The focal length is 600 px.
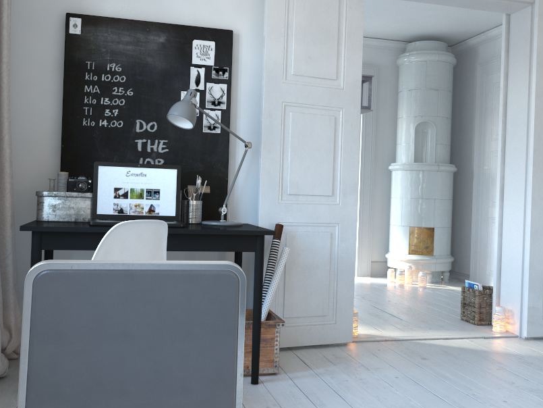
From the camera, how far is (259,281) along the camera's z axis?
294cm

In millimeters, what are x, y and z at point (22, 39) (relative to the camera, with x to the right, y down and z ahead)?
(-1387, -916, 3329)

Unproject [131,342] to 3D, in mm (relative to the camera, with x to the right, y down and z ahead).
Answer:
(-278, 275, 1199)

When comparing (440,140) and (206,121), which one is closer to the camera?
(206,121)

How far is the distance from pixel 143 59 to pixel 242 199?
3.30 ft

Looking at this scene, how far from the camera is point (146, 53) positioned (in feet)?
11.3

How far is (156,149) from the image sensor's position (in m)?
3.47

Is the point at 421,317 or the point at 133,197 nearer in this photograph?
the point at 133,197

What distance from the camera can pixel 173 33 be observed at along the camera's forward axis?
348cm

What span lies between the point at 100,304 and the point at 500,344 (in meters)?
3.44

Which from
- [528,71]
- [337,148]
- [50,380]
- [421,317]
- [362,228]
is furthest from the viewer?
[362,228]

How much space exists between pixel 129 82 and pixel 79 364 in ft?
8.19

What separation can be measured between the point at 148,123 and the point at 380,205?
426 cm

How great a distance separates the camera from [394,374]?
3197 millimetres

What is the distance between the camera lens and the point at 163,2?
352 cm

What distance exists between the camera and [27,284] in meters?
1.12

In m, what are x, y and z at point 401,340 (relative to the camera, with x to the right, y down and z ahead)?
(0.86, 0.90, 3.97)

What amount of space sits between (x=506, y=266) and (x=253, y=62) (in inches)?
92.3

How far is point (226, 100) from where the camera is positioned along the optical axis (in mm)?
3566

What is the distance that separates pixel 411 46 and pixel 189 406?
20.6ft

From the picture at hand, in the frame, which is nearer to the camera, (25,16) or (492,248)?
(25,16)

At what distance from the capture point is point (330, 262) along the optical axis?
3.71m

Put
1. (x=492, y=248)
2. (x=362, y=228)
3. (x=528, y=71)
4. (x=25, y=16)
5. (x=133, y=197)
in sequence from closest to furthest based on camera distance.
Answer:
(x=133, y=197), (x=25, y=16), (x=528, y=71), (x=492, y=248), (x=362, y=228)
